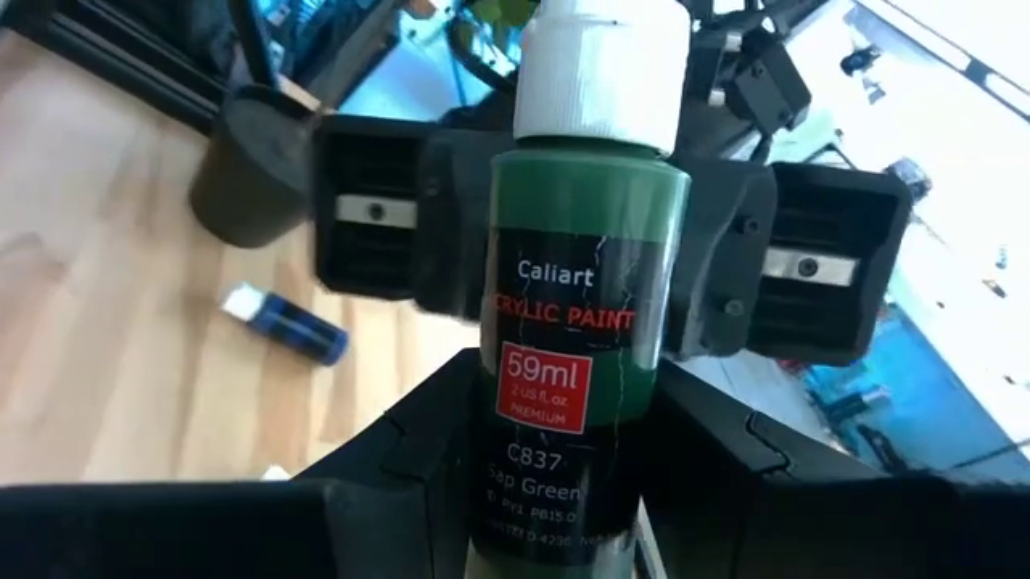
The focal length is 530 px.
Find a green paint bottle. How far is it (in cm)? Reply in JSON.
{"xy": [575, 306], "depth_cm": 7.8}
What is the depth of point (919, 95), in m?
3.670
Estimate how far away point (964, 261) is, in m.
3.602
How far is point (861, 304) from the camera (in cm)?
15.7
